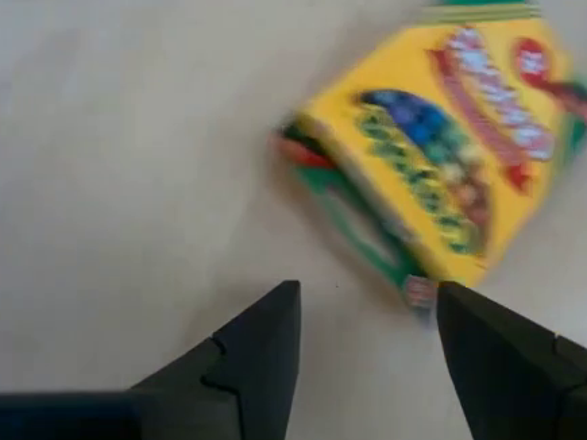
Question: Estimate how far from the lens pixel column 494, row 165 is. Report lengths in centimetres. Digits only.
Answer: 13.3

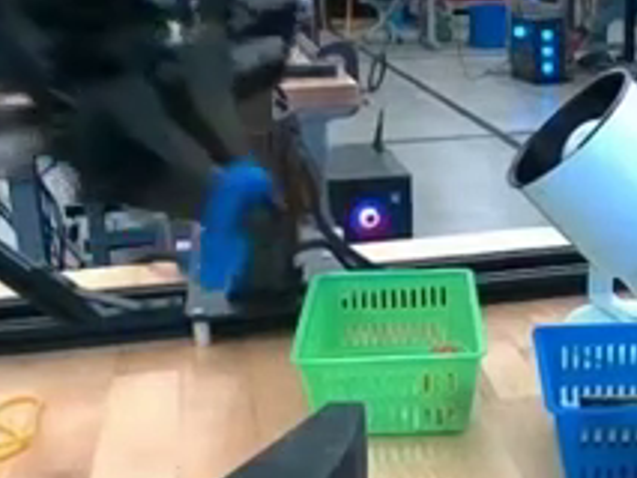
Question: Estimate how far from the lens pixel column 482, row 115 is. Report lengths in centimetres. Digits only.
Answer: 452.8

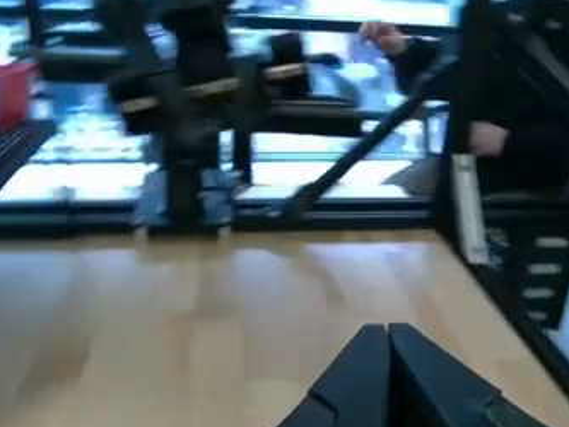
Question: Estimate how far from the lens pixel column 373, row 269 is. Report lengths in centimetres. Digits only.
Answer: 67.8

